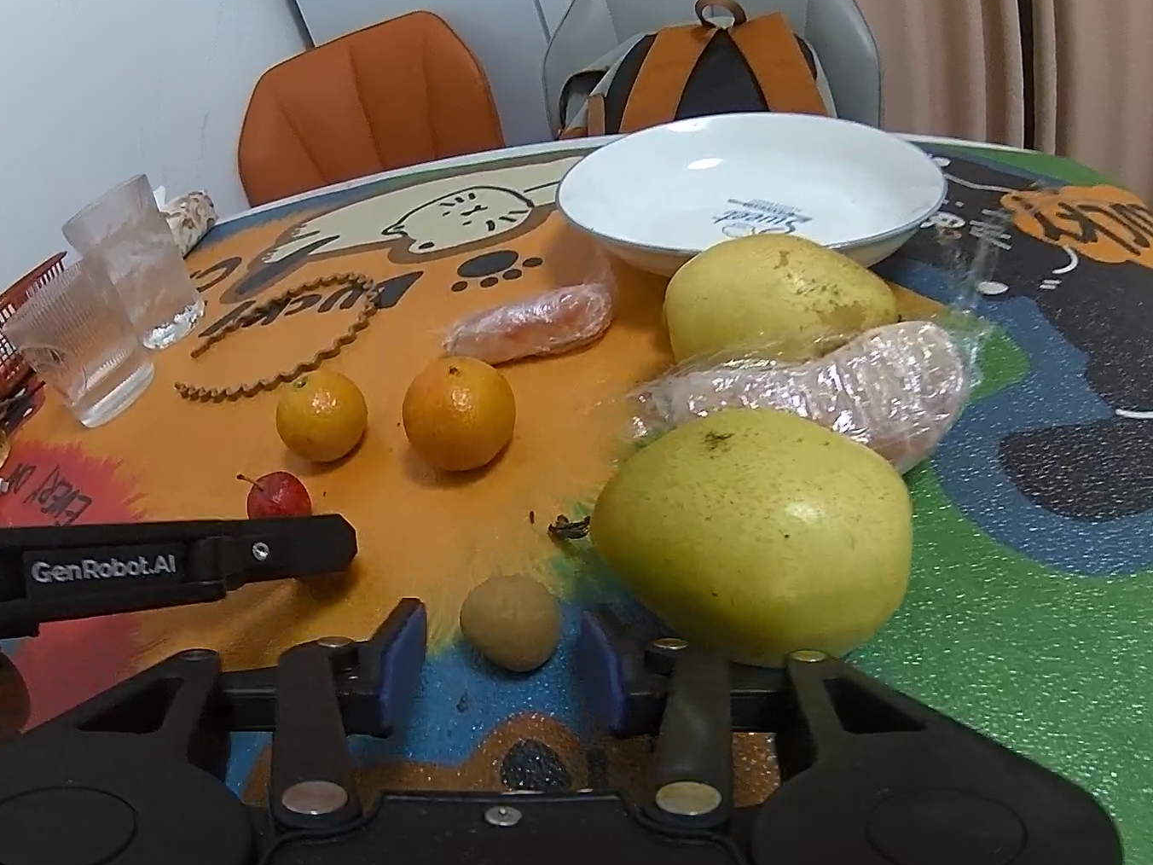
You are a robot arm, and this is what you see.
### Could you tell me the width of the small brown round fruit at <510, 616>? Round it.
Roughly 3 centimetres.

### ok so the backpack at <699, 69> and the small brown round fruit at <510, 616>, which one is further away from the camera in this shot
The backpack, it's more distant.

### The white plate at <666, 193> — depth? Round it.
35 centimetres, roughly.

